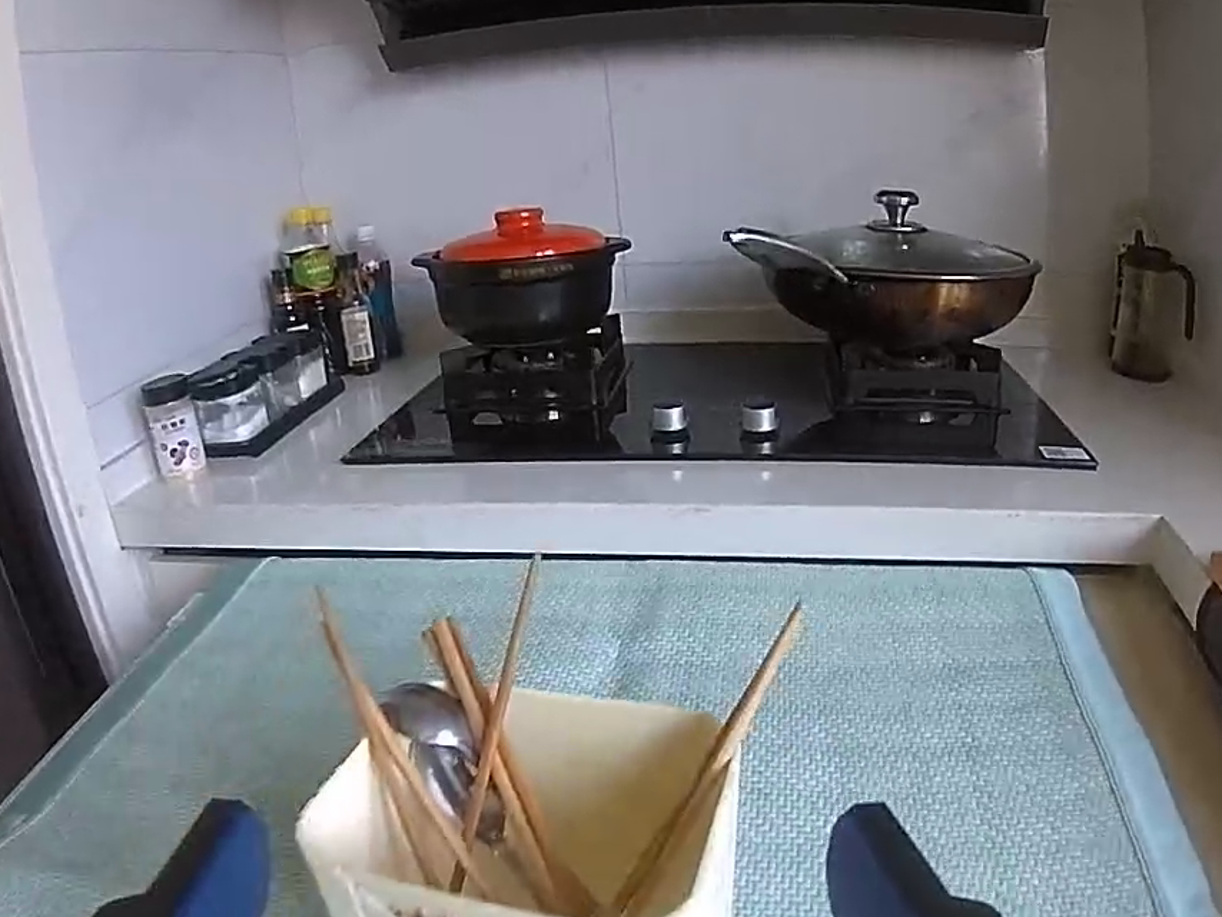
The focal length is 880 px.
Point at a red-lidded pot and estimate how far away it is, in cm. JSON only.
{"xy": [514, 285], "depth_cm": 91.3}
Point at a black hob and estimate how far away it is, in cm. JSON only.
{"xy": [554, 395], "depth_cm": 96.3}
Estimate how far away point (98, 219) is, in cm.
81.5
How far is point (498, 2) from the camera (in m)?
0.964
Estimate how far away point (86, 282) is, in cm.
81.1
